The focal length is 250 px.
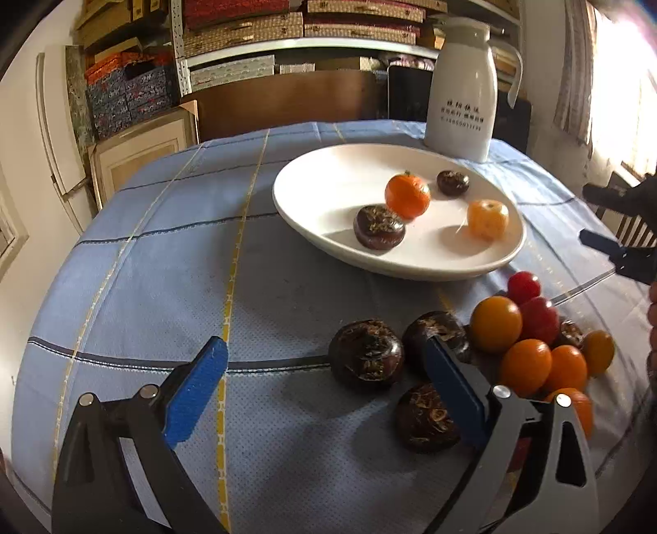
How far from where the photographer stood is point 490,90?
29.8cm

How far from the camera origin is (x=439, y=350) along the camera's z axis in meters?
0.092

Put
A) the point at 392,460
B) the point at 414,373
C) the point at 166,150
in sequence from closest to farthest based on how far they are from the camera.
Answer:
the point at 392,460 → the point at 414,373 → the point at 166,150

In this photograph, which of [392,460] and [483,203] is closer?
[392,460]

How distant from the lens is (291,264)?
0.204m

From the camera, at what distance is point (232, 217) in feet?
0.849

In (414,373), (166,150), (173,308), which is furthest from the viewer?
(166,150)

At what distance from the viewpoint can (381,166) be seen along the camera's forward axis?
317 mm

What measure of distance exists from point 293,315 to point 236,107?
1.114m

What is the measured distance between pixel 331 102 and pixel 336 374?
116.9 centimetres

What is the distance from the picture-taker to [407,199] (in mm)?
213

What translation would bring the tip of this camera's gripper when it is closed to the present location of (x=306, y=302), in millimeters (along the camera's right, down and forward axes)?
(-13, -12, 46)

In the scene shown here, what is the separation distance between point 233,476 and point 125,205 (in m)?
0.413

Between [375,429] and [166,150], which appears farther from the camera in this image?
[166,150]

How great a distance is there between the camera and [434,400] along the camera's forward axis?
0.334ft

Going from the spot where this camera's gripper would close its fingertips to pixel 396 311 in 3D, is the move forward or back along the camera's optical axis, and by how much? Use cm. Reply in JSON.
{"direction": "forward", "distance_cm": 3.7}

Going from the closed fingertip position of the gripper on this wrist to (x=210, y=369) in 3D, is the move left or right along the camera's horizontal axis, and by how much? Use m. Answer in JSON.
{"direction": "left", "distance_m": 0.047}

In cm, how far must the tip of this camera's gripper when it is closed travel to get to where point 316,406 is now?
4.0

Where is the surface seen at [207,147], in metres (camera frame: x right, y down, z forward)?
(-0.262, -0.276, 0.475)

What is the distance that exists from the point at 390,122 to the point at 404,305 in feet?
1.909

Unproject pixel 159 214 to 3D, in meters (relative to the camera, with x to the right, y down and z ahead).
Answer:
(-0.218, -0.074, 0.277)

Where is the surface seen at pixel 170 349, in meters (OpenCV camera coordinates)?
(-0.108, 0.055, 0.147)

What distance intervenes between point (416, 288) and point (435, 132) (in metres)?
0.380

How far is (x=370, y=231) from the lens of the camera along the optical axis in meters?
0.189

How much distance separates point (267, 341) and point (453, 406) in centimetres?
11.7

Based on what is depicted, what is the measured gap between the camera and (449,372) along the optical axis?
0.081 meters

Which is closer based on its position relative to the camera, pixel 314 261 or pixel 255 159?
pixel 314 261
